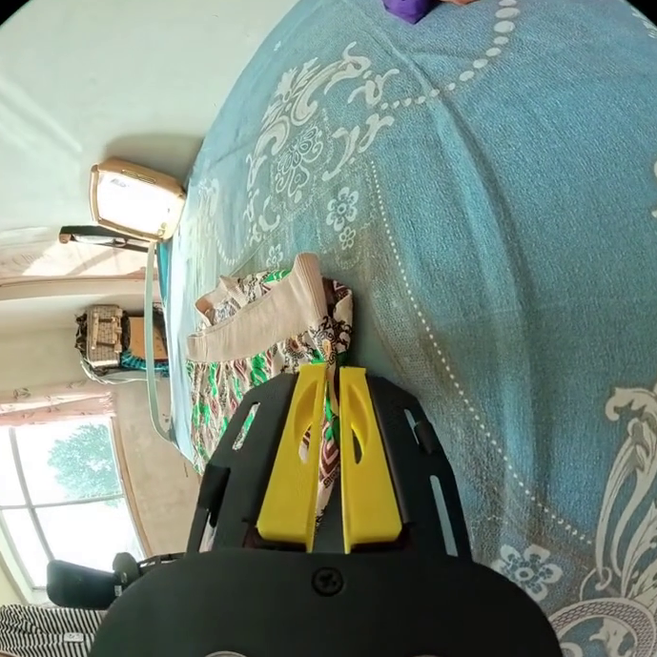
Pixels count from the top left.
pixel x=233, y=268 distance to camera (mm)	387
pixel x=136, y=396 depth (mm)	2381
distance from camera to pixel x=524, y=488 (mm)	87
